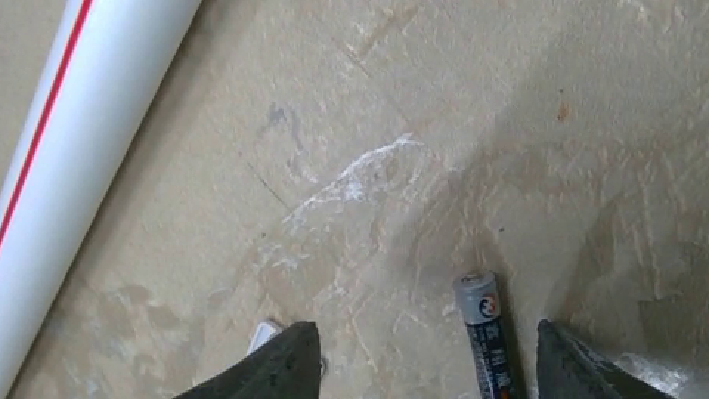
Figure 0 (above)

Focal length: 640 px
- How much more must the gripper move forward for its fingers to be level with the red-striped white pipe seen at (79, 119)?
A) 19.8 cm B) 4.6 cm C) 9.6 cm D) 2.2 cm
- B
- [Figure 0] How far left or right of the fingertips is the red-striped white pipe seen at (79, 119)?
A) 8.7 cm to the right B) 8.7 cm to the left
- B
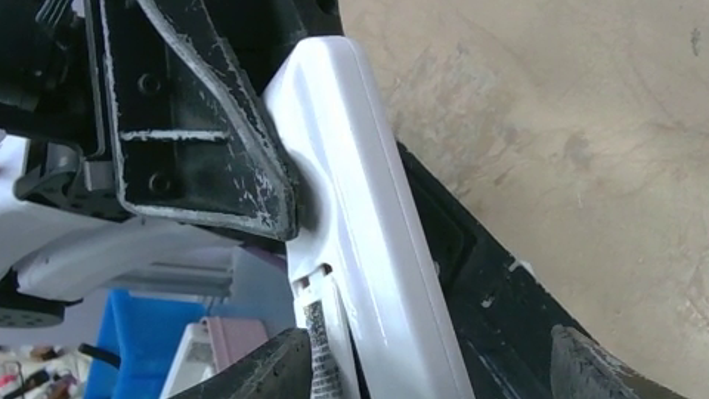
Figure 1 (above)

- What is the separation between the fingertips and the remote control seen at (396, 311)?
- 1.3 cm
